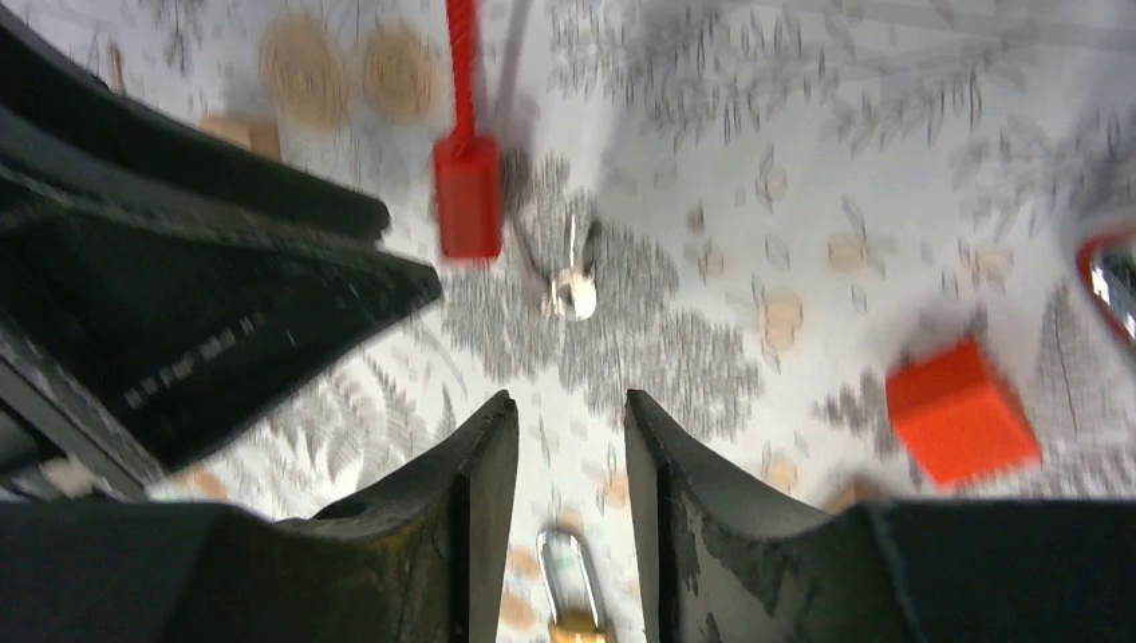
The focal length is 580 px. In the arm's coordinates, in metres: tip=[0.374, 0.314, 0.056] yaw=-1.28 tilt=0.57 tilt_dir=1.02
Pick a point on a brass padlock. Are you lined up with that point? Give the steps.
Brass padlock: at (582, 616)
Spot straight below the gripper: (632, 319)
Offset right in the picture ~ -0.020 m
Offset up in the picture ~ -0.158 m
Picture right, in the arm's axes = (cos(yaw), sin(yaw)) = (cos(-1.28), sin(-1.28)) = (0.287, -0.958)
Picture up, in the arm's axes = (-sin(yaw), cos(yaw)) = (0.958, 0.287)
Move = offset right * picture right + offset up * picture up = -0.020 * (0.287, -0.958) + (-0.158) * (0.958, 0.287) = (-0.157, -0.026) m
New position = tip + move = (0.374, 0.314) + (-0.157, -0.026) = (0.217, 0.288) m
Length of the move = sqrt((-0.157)**2 + (-0.026)**2) = 0.159 m
Lined up (within 0.02 m)? 0.159 >= 0.02, so no
